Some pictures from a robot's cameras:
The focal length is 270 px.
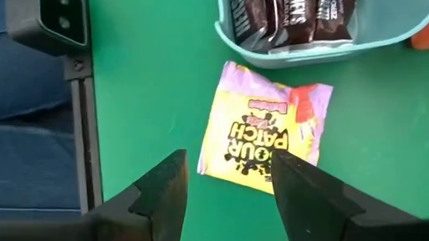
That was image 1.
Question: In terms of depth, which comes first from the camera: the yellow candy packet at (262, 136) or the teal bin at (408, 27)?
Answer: teal bin

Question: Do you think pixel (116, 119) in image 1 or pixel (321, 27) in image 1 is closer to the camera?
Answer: pixel (321, 27) in image 1

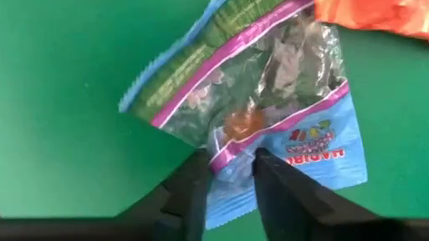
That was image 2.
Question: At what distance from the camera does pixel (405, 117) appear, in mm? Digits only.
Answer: 118

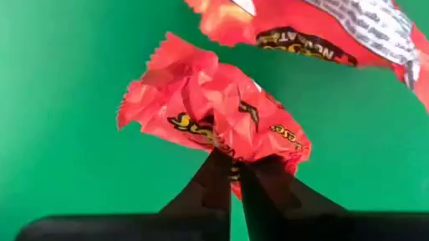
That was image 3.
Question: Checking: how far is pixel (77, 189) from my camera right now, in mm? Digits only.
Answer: 151

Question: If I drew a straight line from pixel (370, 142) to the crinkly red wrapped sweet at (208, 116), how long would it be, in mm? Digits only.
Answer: 81

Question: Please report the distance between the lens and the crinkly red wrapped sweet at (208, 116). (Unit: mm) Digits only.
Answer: 88

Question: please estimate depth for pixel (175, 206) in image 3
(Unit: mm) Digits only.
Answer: 60

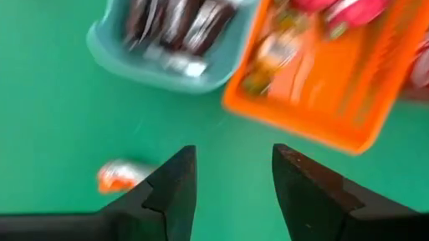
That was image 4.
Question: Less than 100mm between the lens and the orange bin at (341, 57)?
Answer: no

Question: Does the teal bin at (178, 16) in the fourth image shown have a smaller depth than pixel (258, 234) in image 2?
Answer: no

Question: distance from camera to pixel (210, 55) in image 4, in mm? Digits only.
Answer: 234

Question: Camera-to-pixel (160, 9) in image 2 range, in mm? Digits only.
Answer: 84

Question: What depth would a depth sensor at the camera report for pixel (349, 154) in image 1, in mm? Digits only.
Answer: 178

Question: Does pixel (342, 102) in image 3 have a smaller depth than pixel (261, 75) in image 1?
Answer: yes

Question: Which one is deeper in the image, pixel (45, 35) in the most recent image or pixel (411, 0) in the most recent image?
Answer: pixel (45, 35) in the most recent image

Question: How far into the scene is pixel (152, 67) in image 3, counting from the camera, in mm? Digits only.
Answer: 94

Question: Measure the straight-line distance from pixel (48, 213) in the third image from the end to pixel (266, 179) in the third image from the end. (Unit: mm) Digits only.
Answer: 85

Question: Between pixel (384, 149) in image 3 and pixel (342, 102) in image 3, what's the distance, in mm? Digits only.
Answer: 35

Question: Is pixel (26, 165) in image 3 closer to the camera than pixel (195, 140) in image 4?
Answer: yes

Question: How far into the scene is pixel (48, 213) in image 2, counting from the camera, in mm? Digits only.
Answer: 104

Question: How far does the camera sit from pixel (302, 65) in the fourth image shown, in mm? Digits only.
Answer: 242

